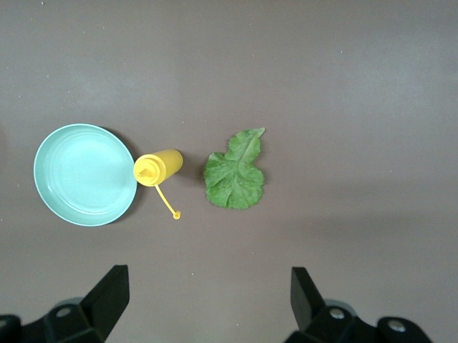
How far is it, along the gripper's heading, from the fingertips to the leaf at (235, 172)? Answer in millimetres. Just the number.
370
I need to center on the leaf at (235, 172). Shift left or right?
right
